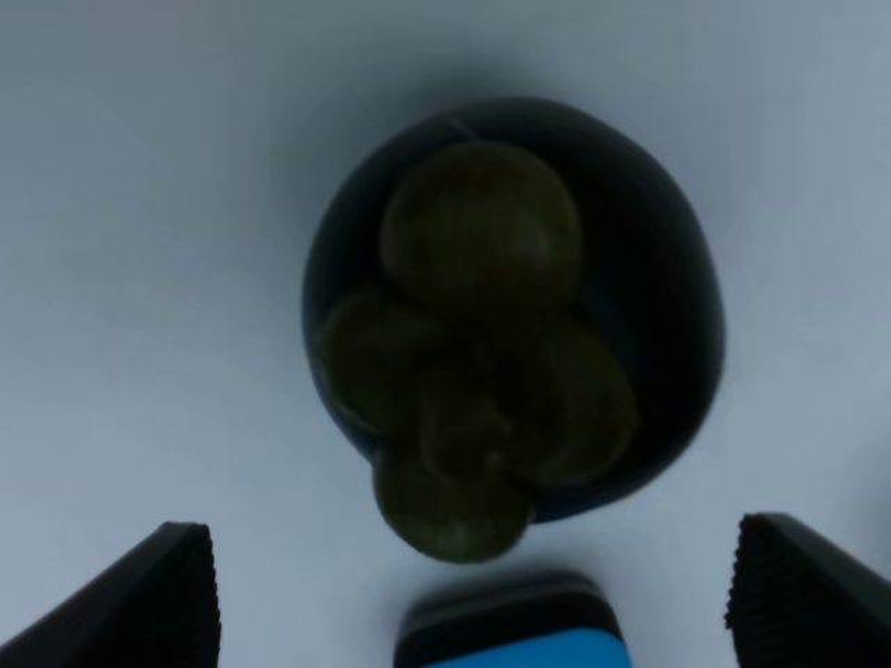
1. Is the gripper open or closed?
The gripper is open, with its two fingers spread wide apart.
2. Robot, is the mangosteen near (561, 397) under 6 centimetres from your finger tips?
yes
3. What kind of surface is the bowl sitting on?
It is sitting on a plain, pale surface that looks white or light grey.
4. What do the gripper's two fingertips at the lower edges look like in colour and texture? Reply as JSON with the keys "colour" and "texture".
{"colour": "black", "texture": "ridged"}
